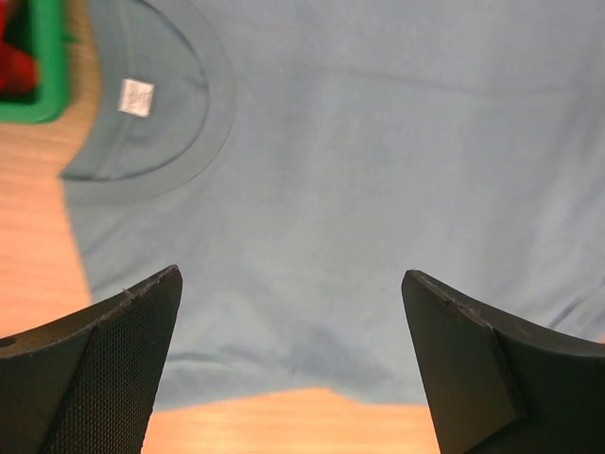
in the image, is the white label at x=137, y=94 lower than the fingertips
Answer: No.
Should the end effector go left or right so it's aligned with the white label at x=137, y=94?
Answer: Left.
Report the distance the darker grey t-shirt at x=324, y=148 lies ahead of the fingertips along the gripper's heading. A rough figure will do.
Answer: 190 millimeters.
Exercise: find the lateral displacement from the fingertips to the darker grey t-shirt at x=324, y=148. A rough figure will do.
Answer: Right by 24 millimeters.
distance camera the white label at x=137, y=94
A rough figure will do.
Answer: 295 millimeters.
